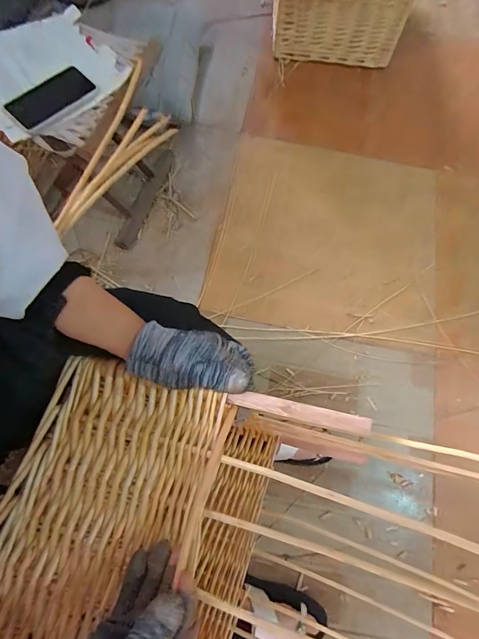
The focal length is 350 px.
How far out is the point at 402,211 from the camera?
0.934 m

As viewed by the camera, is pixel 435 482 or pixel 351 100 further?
pixel 351 100

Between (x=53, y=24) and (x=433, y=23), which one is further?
(x=433, y=23)

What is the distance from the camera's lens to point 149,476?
1.046 ft

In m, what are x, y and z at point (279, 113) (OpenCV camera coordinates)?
(0.134, -0.679, 1.224)

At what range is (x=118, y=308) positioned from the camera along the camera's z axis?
0.352 m

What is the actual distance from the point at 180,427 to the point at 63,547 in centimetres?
15.0

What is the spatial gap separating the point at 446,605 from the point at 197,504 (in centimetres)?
66.8

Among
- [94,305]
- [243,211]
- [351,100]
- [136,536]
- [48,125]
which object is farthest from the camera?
[351,100]

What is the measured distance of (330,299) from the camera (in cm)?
87.0

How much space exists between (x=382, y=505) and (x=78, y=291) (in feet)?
2.433

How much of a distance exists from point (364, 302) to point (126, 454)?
2.307 ft

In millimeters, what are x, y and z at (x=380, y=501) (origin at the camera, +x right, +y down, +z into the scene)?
(303, 393, 741)

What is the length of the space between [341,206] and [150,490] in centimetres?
82.4

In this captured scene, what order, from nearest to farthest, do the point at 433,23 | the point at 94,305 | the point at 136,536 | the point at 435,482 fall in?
1. the point at 136,536
2. the point at 94,305
3. the point at 435,482
4. the point at 433,23

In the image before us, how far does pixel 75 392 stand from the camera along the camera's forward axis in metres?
0.380

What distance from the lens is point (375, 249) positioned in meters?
0.917

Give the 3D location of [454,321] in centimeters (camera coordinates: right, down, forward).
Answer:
(52.3, 0.8, 87.0)

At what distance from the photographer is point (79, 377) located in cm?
38.3

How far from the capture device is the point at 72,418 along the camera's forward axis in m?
0.368

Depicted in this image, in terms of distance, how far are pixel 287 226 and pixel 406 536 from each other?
2.422 ft

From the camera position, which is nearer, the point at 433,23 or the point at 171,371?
the point at 171,371

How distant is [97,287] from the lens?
13.82 inches
